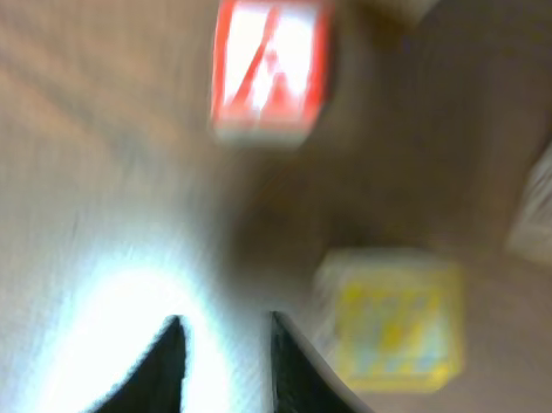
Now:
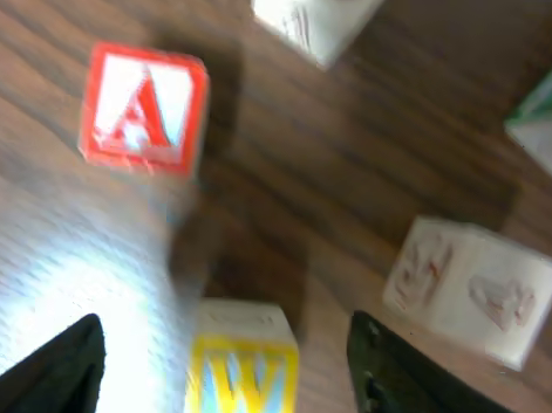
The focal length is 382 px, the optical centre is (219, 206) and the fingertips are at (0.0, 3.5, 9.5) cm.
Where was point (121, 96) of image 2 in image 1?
[249, 48]
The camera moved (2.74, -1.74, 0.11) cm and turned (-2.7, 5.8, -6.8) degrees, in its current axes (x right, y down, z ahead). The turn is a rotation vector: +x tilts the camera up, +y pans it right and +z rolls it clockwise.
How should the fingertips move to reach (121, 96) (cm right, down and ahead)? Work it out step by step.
Same point in image 1: (249, 48)
Lens distortion: small
Without the rotation = (249, 48) rotated by (2.7, -5.8, 6.8) degrees = (230, 30)
Disparity in x = 230 - 121 = 109 px
Pixels from centre = 230 - 219 = 11 px
Depth = (focal length × move right - pixels from centre × move ahead) / disparity = (382 × 2.74 - 11 × 0.11) / 109 = (1046.68 - 1.21) / 109 = 1045.47 / 109 = 9.6 cm
Right of the camera = (x - centre x) × depth / focal length = (121 - 219) × 9.6 / 382 = -2.5 cm
Down from the camera = (y - centre y) × depth / focal length = (96 - 206) × 9.6 / 382 = -2.8 cm
Offset = (right, down, depth) - fingertips = (-2.5, -2.8, 9.6) - (0.0, 3.5, 9.5) = (-2.5, -6.3, 0.1) cm
If I closed now, would that point be between the fingertips? no
